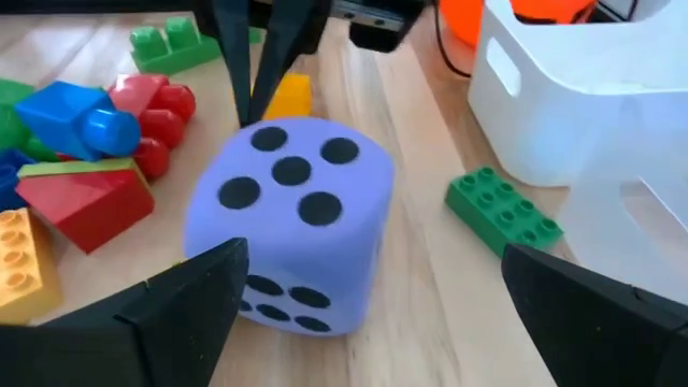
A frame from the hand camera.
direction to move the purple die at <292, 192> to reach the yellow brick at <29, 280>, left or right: left
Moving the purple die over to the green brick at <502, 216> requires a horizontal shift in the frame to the right.
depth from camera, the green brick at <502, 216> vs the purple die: farther
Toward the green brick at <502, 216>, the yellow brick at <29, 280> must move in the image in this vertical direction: up.
